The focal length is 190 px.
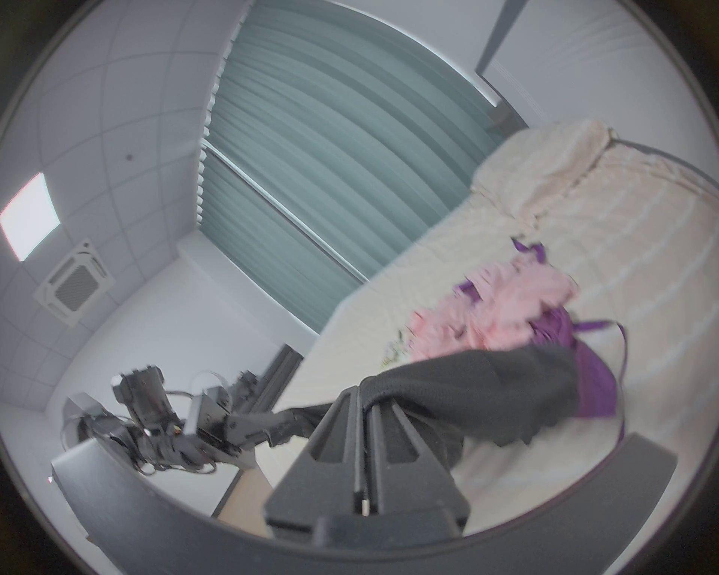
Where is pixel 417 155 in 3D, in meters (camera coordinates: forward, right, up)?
(1.171, 0.413, 0.932)

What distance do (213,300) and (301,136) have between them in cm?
272.4

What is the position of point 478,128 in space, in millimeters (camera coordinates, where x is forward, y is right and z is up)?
(923, 786, 1048)

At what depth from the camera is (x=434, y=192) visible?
1296mm

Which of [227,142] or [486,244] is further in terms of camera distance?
[227,142]

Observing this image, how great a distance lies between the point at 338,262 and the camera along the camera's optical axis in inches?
80.38

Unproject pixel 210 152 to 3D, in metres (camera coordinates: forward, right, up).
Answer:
(1.657, -1.778, 1.621)

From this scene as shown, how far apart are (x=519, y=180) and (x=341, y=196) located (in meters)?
1.400

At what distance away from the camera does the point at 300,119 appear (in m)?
1.228

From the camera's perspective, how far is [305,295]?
2.642 metres

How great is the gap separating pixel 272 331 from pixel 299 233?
5.339 ft

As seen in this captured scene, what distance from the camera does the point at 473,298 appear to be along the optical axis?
373mm

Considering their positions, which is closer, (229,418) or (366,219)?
(229,418)

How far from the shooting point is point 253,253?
2.496 metres

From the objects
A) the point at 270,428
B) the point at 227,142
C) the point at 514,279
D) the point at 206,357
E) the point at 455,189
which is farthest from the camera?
the point at 206,357

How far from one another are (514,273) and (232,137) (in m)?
2.516

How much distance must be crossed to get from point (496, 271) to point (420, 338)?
8.18 inches

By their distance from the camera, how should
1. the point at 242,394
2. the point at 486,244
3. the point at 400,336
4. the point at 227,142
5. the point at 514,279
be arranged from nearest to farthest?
1. the point at 514,279
2. the point at 400,336
3. the point at 486,244
4. the point at 227,142
5. the point at 242,394

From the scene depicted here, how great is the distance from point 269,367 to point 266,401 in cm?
47.9

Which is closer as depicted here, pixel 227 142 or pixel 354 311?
pixel 354 311

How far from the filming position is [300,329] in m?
3.040

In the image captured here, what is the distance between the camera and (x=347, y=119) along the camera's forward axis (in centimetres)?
114.9

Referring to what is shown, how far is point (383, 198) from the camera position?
1463 mm
